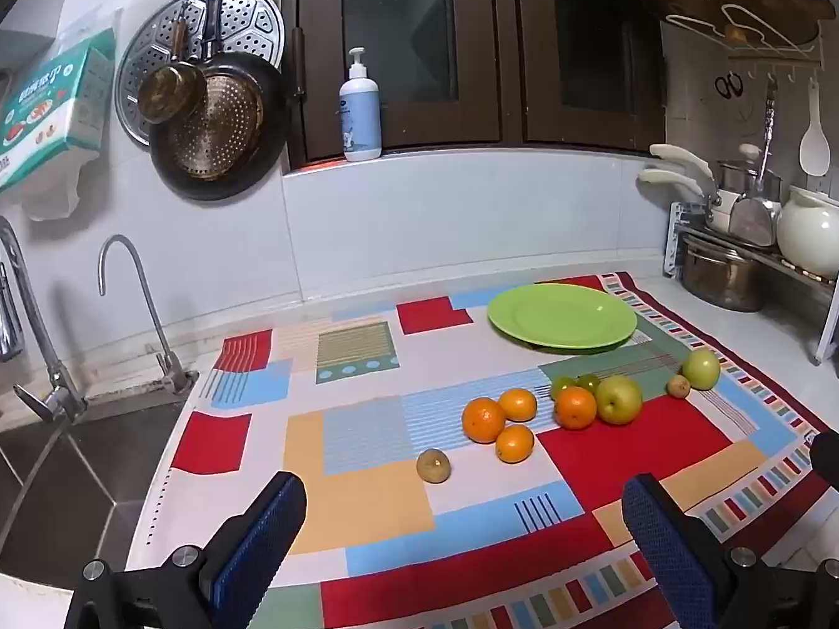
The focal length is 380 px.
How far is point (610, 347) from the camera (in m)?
0.490
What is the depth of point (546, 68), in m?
0.537
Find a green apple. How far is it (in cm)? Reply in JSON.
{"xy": [619, 396], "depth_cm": 33.7}
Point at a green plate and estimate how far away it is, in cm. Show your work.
Pixel: (549, 315)
Opposite edges: (488, 306), (636, 325)
Span in pixels = √((636 − 488)² + (325 − 306)²) = 149 px
Actual span ≈ 21.9 cm
Depth = focal length × actual span / span in pixels = 380 × 21.9 / 149 = 55.9 cm
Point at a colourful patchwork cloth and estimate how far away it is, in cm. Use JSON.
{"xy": [414, 606], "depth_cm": 21.6}
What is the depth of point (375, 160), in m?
0.506
